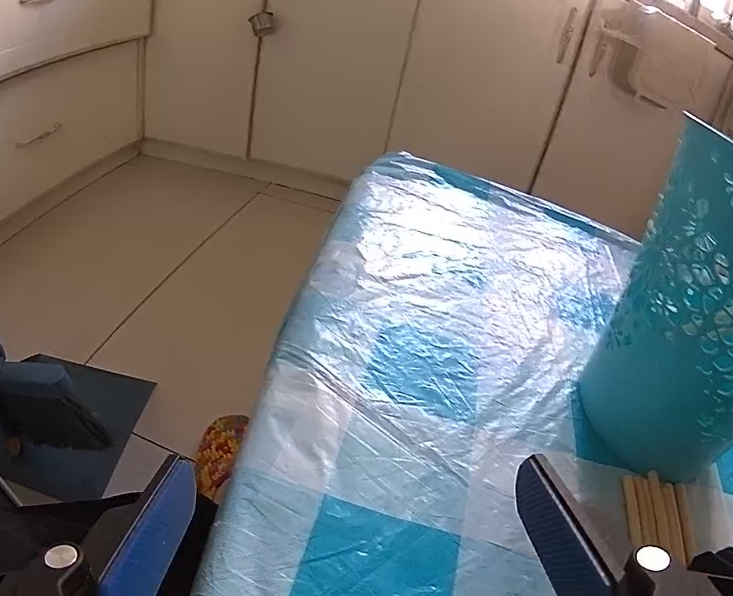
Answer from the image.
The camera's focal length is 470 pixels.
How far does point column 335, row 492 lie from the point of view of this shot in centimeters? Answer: 16.5 centimetres
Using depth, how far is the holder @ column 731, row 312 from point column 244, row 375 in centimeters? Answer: 71.1 centimetres
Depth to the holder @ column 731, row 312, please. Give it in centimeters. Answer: 14.3 centimetres
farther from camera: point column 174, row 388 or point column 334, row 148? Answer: Point column 334, row 148
